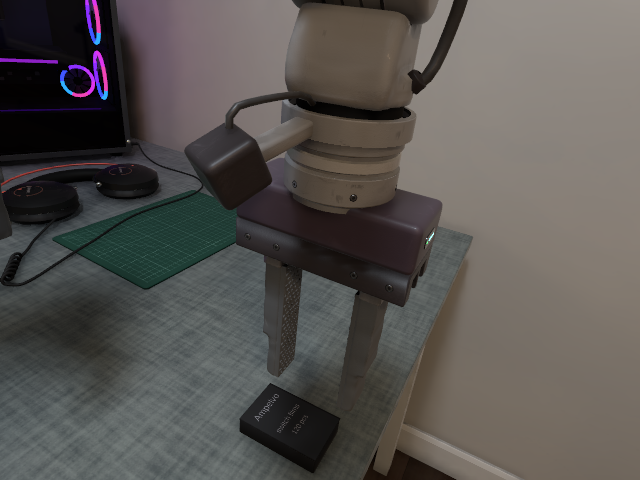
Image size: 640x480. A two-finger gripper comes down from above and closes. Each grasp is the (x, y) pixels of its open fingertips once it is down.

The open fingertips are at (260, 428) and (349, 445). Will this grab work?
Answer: No

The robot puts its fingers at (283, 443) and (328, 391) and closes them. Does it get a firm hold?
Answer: No

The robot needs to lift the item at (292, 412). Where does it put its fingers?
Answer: [[253, 457], [317, 403]]

